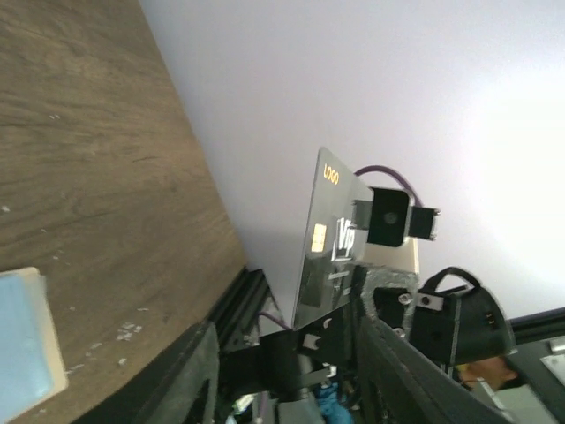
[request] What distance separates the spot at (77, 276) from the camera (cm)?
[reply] It's about 33.4 centimeters away.
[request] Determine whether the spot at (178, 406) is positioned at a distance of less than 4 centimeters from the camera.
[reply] no
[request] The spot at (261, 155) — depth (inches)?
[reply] Around 28.9 inches.
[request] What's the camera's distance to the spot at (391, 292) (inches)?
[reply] 8.1 inches.
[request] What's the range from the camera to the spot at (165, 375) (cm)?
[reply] It's roughly 6.4 centimeters from the lens.
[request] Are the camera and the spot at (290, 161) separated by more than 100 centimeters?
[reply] no
